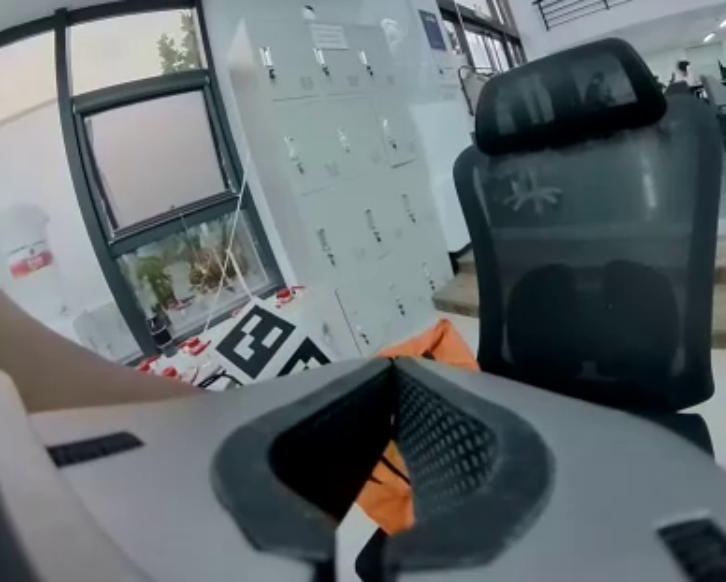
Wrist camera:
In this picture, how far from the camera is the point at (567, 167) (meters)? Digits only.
0.40

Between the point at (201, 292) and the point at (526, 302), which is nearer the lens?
point at (526, 302)

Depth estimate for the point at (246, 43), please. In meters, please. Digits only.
0.95

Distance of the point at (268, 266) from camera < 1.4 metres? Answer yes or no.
No

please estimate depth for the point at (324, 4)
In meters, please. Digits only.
1.39

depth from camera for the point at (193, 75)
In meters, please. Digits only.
1.32

